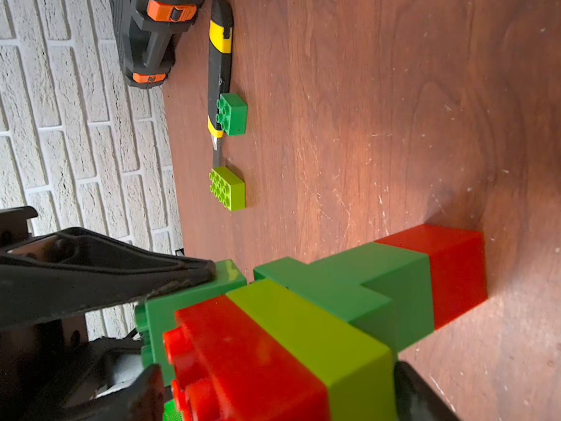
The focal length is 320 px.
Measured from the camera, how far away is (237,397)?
7.1 cm

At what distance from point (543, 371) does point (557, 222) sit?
0.06m

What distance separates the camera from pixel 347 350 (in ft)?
0.27

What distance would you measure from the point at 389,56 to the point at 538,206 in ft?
0.32

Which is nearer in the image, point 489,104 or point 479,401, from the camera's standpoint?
point 489,104

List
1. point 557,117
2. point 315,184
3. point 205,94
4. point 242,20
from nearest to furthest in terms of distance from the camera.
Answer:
point 557,117
point 315,184
point 242,20
point 205,94

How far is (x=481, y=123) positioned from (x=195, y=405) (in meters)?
0.14

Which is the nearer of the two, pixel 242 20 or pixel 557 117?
pixel 557 117

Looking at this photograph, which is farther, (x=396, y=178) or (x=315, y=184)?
(x=315, y=184)

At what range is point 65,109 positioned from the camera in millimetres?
656

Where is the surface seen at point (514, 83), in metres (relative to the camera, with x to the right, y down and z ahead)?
(0.091, -0.046, 0.124)

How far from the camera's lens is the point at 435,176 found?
0.531 ft

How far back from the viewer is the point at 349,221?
22.5 centimetres

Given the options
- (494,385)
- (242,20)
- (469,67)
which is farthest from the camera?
(242,20)

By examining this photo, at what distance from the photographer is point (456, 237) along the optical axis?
14.6 centimetres

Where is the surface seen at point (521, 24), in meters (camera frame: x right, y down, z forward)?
(0.090, -0.064, 0.118)

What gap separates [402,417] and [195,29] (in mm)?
451

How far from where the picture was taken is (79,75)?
65.6cm

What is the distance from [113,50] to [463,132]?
0.75m

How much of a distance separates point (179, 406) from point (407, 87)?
0.16 m

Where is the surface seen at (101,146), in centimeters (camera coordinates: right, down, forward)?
(-39.2, -13.2, 70.1)

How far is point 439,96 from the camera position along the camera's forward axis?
151 millimetres

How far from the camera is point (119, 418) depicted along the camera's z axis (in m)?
0.07
